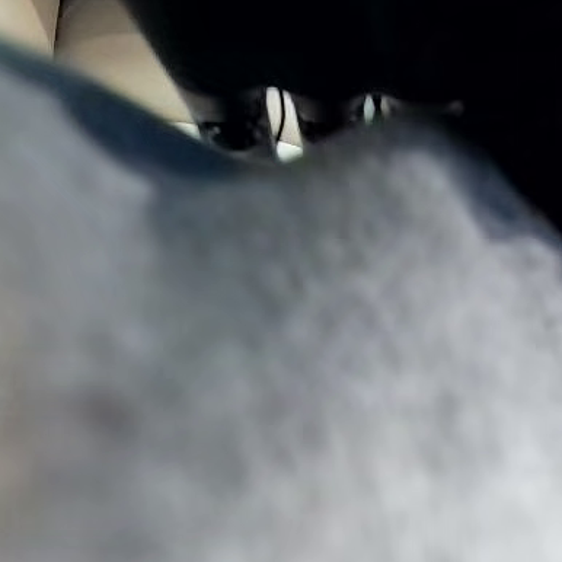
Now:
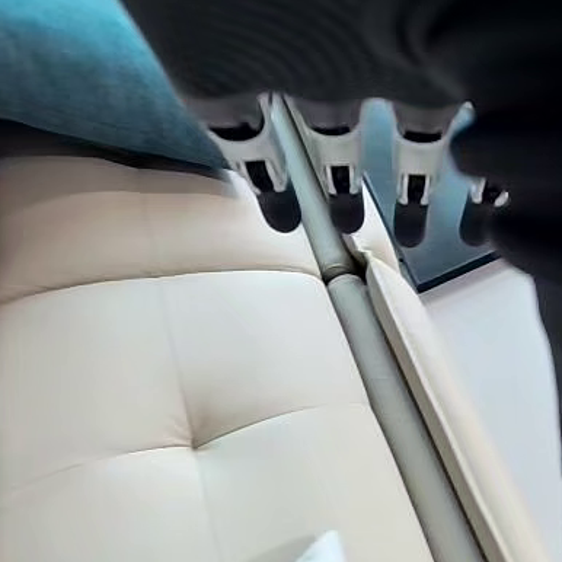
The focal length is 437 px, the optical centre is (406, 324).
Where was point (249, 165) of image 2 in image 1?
on the gripper
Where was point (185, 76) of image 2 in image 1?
on the gripper
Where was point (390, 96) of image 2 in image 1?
on the gripper
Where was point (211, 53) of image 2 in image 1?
on the gripper
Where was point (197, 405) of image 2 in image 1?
hidden
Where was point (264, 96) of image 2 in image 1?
on the gripper
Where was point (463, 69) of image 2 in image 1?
on the gripper
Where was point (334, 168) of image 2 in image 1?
on the gripper
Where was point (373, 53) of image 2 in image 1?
on the gripper
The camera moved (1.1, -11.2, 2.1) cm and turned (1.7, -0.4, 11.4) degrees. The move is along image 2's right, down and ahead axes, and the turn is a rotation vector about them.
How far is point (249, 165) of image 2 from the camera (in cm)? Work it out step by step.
Same point in image 1: it moves with the camera, so can't triangulate
Estimated depth: about 12.6 cm
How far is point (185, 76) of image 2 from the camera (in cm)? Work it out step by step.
Same point in image 1: it moves with the camera, so can't triangulate
Estimated depth: about 7.6 cm
